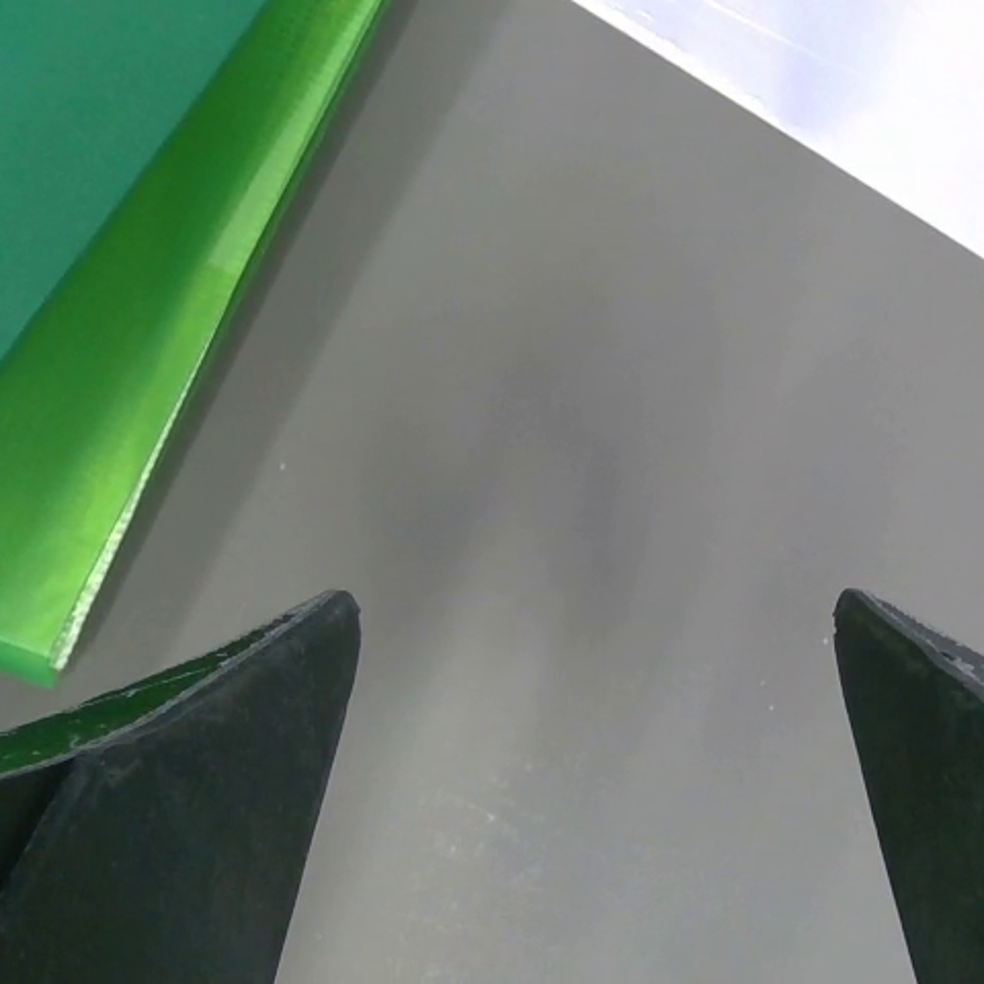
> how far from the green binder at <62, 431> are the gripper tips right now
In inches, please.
6.0 inches
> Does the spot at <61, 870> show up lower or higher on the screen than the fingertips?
lower
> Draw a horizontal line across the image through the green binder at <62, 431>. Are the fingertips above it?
no
